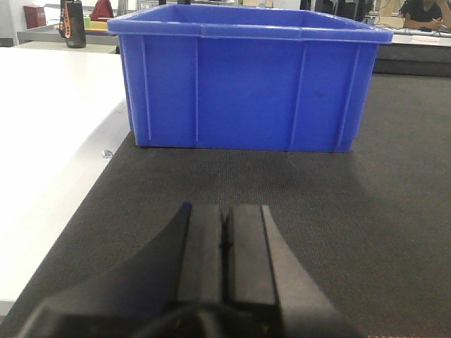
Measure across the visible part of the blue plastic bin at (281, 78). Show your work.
Actual size ≈ 32.0 cm
Edges: (124, 74), (369, 81)
Apparent size = sqrt((369 - 124)^2 + (81 - 74)^2) = 245 px
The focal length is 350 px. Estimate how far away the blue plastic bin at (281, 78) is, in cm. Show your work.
Distance = focal length * actual size / apparent size = 350 * 32.0 / 245 = 45.7 cm
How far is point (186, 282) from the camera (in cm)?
7.5
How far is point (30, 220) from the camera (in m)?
0.36
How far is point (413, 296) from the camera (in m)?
0.27
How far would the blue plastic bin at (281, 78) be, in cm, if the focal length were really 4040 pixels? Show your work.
Distance = focal length * actual size / apparent size = 4040 * 32.0 / 245 = 527.7 cm
